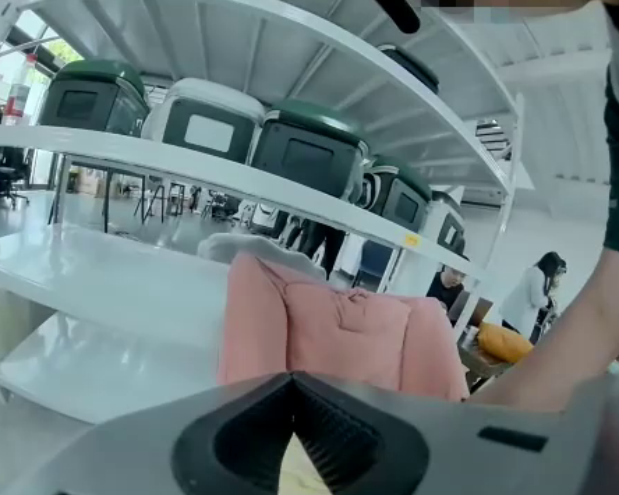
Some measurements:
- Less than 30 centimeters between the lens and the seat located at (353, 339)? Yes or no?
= no
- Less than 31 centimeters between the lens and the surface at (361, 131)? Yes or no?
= no
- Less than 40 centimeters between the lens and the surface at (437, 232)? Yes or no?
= no
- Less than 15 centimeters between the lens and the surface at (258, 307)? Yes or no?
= no
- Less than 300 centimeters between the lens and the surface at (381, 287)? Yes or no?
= yes
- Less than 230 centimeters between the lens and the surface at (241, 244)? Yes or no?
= yes
